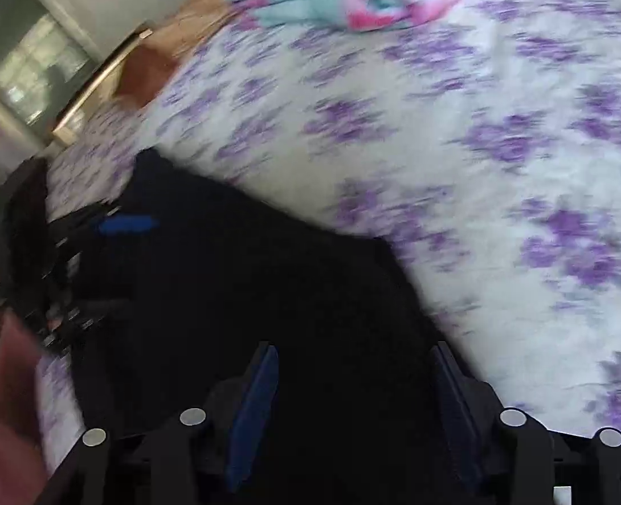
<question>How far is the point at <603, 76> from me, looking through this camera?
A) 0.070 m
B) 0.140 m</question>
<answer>B) 0.140 m</answer>
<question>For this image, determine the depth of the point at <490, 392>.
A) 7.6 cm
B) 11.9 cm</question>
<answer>A) 7.6 cm</answer>
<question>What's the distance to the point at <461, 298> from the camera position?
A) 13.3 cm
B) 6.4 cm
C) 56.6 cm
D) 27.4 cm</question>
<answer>A) 13.3 cm</answer>
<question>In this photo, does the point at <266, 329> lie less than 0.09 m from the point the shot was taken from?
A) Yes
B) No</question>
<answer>B) No</answer>
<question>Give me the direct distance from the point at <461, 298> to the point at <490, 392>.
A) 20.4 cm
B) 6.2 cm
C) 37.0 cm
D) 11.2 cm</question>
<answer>B) 6.2 cm</answer>
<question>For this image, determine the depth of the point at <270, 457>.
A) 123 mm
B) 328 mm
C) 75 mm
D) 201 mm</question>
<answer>A) 123 mm</answer>
